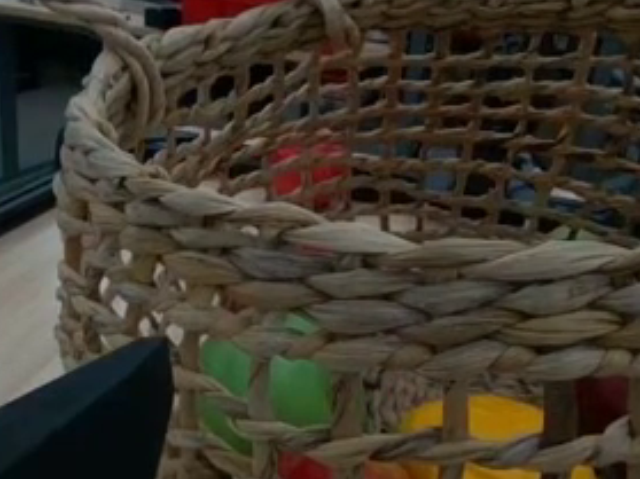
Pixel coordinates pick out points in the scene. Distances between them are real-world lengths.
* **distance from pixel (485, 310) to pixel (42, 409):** 8.8 cm
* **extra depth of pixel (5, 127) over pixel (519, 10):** 290.1 cm
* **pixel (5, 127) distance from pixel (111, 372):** 344.6 cm
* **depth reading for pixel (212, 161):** 32.8 cm
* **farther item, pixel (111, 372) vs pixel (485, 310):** pixel (485, 310)
